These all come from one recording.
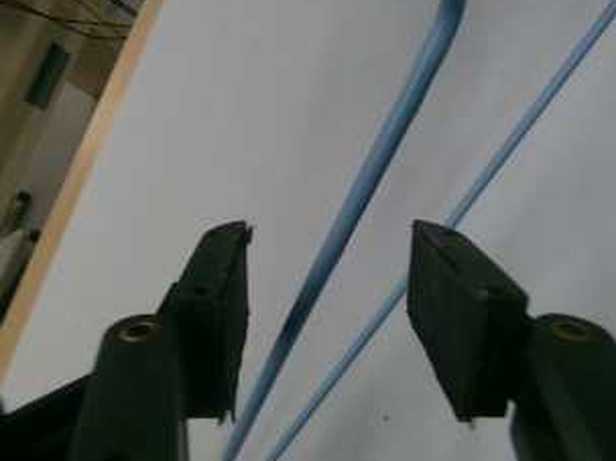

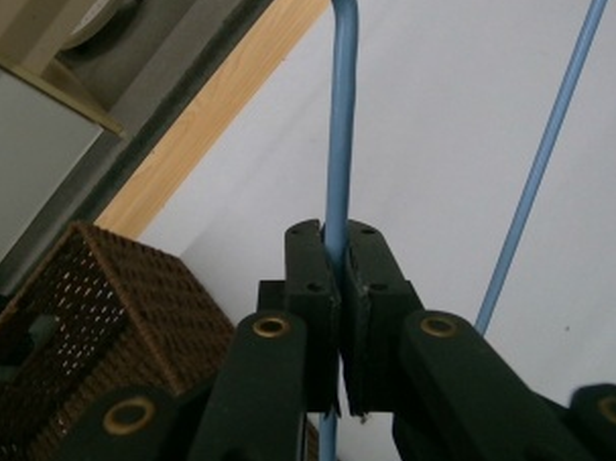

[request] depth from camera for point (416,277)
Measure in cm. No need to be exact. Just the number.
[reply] 33
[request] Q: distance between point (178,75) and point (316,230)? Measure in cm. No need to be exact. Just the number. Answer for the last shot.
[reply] 144
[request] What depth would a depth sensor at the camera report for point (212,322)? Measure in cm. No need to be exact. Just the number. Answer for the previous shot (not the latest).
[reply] 7
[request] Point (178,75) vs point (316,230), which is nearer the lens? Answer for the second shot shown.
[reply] point (316,230)
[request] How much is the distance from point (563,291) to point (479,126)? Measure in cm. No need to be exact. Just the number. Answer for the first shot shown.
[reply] 9
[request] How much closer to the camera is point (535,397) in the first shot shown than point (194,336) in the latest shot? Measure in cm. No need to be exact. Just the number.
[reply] 24
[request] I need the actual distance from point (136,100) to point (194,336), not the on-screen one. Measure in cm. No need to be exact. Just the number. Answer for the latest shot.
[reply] 134
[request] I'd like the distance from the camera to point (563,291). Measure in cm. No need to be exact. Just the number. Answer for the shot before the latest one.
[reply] 17
